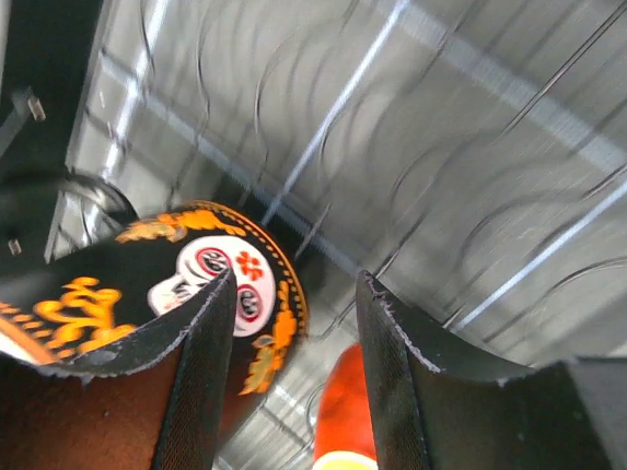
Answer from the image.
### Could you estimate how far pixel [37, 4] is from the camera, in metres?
I'd say 0.168 m.

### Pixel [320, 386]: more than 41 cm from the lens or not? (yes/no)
No

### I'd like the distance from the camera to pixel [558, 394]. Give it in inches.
Roughly 1.6 in.

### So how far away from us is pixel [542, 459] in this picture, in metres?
Close to 0.043 m.

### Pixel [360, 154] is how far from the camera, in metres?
Somewhere near 0.194 m.

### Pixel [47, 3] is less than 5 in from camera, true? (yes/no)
No

